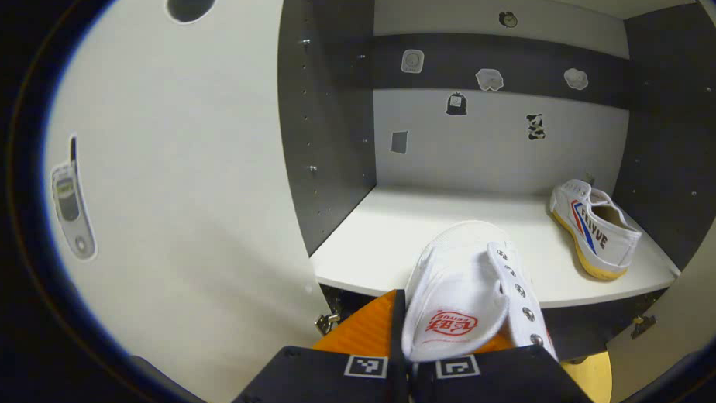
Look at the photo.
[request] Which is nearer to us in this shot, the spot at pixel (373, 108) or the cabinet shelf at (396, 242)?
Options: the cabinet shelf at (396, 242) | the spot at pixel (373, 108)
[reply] the cabinet shelf at (396, 242)
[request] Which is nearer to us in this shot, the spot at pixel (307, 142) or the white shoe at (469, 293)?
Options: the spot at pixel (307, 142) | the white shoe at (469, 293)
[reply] the white shoe at (469, 293)
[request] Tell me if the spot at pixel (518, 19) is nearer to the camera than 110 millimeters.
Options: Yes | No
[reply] No
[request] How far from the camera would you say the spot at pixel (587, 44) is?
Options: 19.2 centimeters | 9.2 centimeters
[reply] 19.2 centimeters
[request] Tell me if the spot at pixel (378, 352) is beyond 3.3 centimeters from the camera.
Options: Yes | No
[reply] Yes
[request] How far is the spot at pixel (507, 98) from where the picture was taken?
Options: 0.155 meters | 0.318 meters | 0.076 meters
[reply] 0.318 meters
